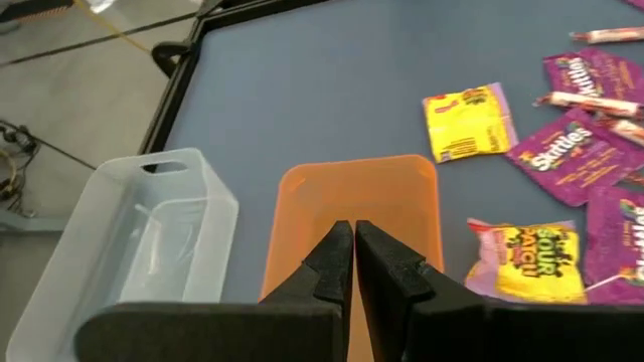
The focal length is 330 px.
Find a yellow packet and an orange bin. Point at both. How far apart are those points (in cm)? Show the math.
Yellow packet: pixel (470, 127), depth ~ 31.5 cm
Orange bin: pixel (380, 190), depth ~ 28.9 cm
Offset across the image ~ 11.0 cm
Depth offset = 31.5 - 28.9 = 2.6 cm
Distance = sqrt(offset across the image**2 + depth offset**2) = sqrt(11.0**2 + 2.6**2) = 11.3 cm
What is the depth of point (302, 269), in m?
0.07
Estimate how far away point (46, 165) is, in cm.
212.9
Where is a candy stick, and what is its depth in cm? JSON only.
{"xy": [625, 34], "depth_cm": 31.8}
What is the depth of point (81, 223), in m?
0.32
